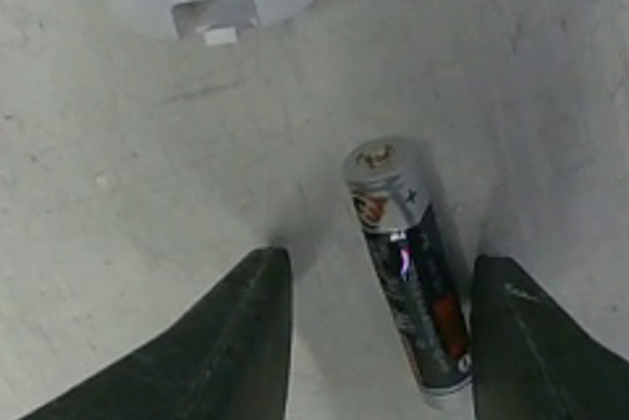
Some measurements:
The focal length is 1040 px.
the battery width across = 0.010 m
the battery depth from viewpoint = 0.138 m
